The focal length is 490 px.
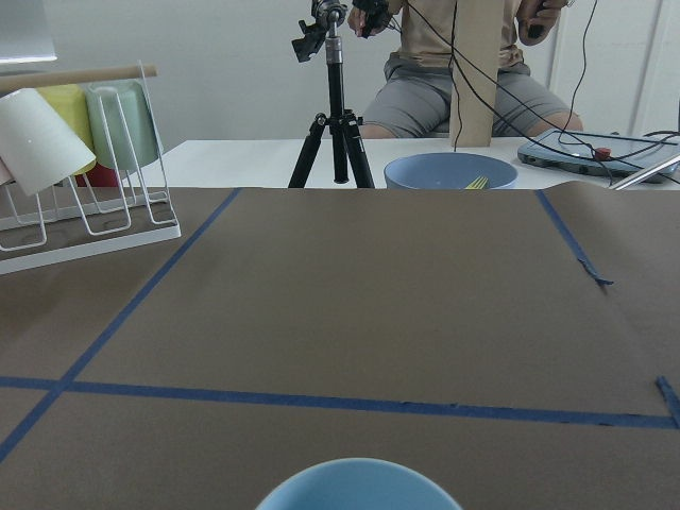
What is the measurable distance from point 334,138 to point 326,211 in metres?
0.161

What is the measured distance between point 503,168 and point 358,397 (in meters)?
0.552

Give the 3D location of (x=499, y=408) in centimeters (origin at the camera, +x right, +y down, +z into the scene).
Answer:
(9.9, 9.4, 30.7)

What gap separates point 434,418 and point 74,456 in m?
0.213

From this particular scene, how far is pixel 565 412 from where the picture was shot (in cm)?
30.1

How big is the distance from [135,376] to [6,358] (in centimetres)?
10.9

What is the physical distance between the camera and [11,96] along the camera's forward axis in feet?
1.470

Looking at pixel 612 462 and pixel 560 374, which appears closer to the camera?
pixel 612 462

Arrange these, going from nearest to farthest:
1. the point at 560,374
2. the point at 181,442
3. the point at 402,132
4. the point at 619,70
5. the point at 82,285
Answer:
the point at 181,442 → the point at 560,374 → the point at 82,285 → the point at 402,132 → the point at 619,70

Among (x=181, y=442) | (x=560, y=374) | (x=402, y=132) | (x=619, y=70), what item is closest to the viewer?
(x=181, y=442)

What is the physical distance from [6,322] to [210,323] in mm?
175

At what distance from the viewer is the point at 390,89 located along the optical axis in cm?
148.8

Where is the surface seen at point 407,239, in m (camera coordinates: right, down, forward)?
(0.071, -0.019, 0.523)

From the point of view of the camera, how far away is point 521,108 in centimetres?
134.7

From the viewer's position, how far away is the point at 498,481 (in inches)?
10.26

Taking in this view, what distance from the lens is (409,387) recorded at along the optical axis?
32.6 centimetres

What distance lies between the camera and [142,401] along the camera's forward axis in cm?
32.5

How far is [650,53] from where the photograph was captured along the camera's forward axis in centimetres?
222.2

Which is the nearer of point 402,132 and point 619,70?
point 402,132

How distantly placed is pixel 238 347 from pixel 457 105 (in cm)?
97.8

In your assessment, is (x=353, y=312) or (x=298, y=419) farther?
(x=353, y=312)

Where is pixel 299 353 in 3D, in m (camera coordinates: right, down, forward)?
(-0.030, 0.070, 0.362)

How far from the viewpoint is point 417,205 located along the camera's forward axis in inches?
23.83
